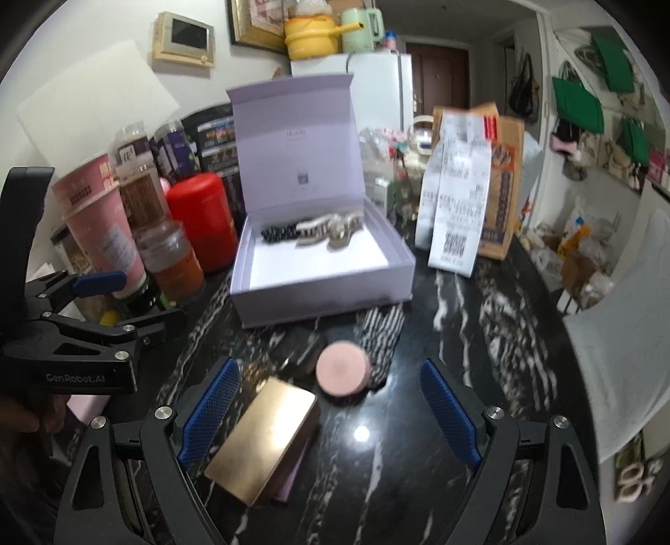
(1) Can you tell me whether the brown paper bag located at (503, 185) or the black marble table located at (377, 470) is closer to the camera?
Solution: The black marble table
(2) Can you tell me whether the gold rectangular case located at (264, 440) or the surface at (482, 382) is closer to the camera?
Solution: The gold rectangular case located at (264, 440)
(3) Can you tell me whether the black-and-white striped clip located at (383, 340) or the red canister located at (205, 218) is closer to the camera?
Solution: The black-and-white striped clip
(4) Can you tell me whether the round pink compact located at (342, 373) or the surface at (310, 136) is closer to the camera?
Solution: The round pink compact located at (342, 373)
